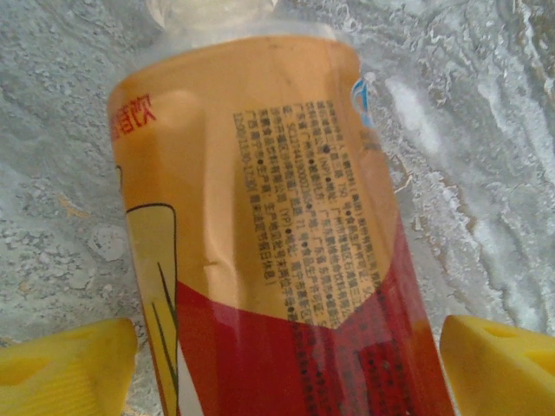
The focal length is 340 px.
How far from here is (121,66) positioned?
0.331 feet

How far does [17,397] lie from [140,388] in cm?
4.7

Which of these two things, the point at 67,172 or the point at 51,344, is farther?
the point at 67,172

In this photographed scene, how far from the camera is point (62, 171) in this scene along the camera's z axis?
0.095 m

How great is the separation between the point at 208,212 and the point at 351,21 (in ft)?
0.345

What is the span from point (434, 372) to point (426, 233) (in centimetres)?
7.5

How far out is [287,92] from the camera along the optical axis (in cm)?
5.4

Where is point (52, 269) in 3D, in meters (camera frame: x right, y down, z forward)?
(-0.064, 0.017, 0.094)

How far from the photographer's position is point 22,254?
9.2cm

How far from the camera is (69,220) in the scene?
9.6 cm

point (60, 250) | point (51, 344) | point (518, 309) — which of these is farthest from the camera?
point (518, 309)

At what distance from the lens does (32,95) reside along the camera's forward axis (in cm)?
9.4

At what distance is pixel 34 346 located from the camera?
0.242 feet

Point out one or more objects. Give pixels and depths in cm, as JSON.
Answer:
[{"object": "orange-and-red plastic bottle", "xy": [260, 173], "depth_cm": 5.3}]

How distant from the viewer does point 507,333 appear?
76 mm

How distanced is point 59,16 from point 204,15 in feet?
0.136

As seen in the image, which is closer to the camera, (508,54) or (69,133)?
(69,133)

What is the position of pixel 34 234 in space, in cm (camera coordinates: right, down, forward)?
(-6.8, 0.7, 9.3)
